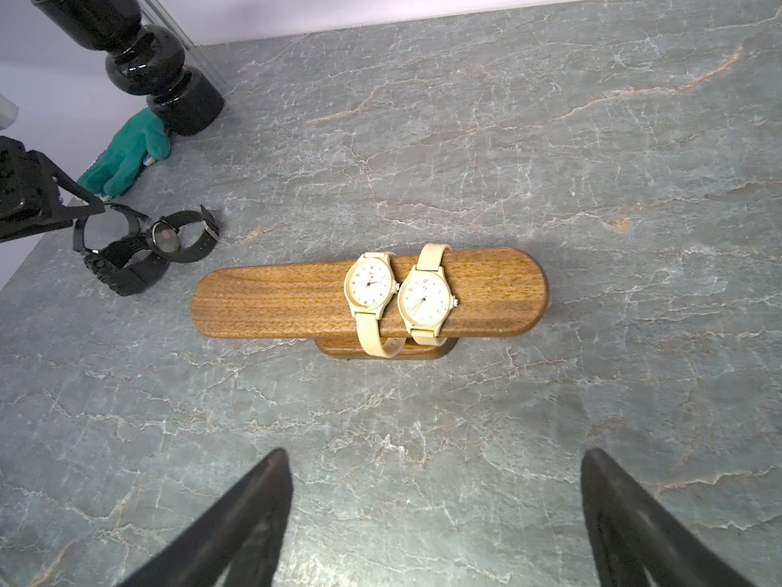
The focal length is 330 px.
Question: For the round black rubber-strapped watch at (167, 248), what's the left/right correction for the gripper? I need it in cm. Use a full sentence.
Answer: The off-center distance of the round black rubber-strapped watch at (167, 248) from the gripper centerline is 31.3 cm to the left.

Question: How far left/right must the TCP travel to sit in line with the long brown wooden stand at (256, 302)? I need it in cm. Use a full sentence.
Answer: The side offset from the fingertips to the long brown wooden stand at (256, 302) works out to 12.5 cm to the left.

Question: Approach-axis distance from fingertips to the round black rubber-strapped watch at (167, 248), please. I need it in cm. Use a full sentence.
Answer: The gripper's remaining advance to be level with the round black rubber-strapped watch at (167, 248) is 29.9 cm.

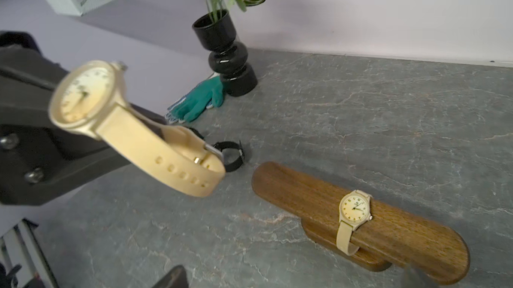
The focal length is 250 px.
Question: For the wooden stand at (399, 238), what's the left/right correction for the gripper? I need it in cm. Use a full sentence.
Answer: The off-center distance of the wooden stand at (399, 238) from the gripper centerline is 10.2 cm to the right.

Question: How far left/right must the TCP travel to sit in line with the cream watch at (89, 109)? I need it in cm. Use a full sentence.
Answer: The side offset from the fingertips to the cream watch at (89, 109) works out to 7.3 cm to the left.

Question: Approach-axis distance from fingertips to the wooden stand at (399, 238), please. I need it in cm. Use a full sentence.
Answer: The gripper's remaining advance to be level with the wooden stand at (399, 238) is 11.6 cm.

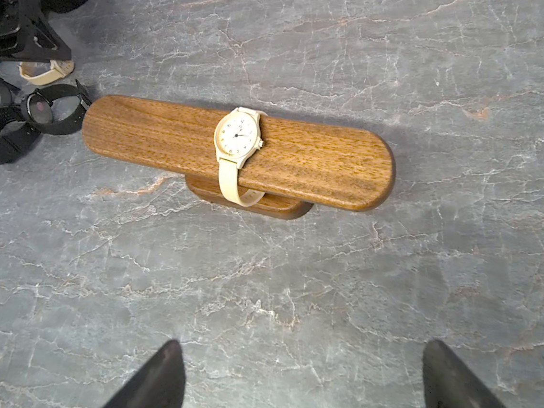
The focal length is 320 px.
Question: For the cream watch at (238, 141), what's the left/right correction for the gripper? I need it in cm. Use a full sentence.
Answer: The off-center distance of the cream watch at (238, 141) from the gripper centerline is 4.3 cm to the left.

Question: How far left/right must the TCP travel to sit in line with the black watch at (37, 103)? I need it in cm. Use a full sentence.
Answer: The side offset from the fingertips to the black watch at (37, 103) works out to 31.7 cm to the left.

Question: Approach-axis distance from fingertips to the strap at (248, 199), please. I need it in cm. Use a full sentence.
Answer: The gripper's remaining advance to be level with the strap at (248, 199) is 15.0 cm.

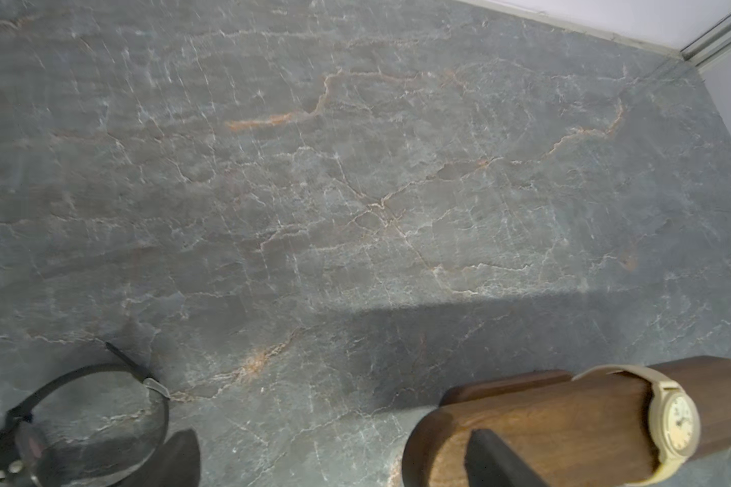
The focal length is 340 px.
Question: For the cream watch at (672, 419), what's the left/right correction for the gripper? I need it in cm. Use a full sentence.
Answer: The off-center distance of the cream watch at (672, 419) from the gripper centerline is 18.5 cm to the right.

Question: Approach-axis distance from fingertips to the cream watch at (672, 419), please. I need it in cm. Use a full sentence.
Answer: The gripper's remaining advance to be level with the cream watch at (672, 419) is 6.4 cm.

